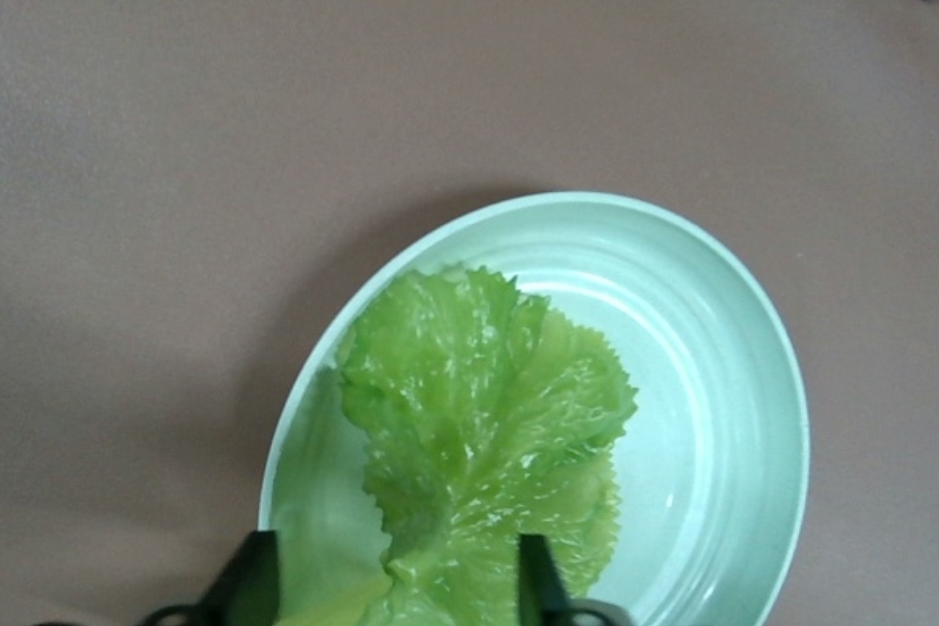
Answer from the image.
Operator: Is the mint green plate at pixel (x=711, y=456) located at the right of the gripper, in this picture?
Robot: yes
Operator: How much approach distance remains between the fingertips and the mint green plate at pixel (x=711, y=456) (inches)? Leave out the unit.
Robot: 2.9
